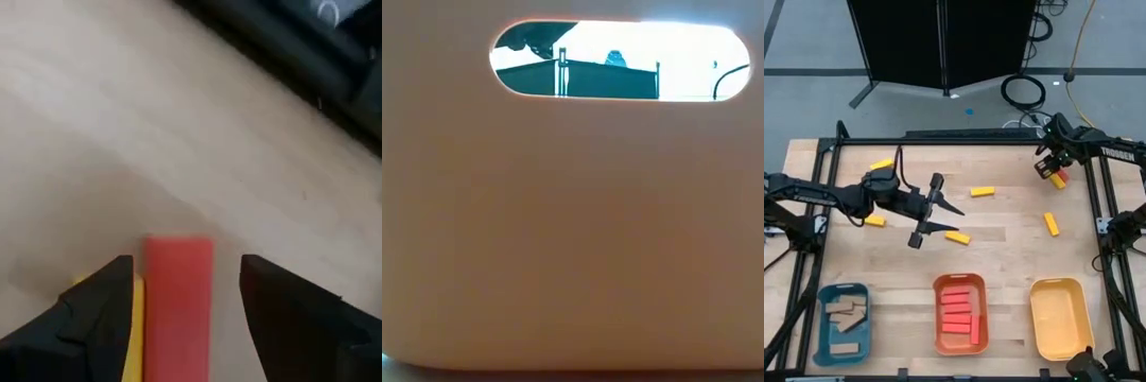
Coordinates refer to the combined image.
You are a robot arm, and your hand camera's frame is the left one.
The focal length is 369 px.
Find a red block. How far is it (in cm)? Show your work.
Pixel: (177, 307)
Endpoints: (145, 322), (210, 323)
Size in pixels = √((210 - 145)² + (323 - 322)²) = 65 px
True size ≈ 2.5 cm
Distance = focal length × true size / size in pixels = 369 × 2.5 / 65 = 14.2 cm
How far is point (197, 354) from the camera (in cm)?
14.1
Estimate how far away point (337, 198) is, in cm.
15.2
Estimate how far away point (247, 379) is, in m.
0.149
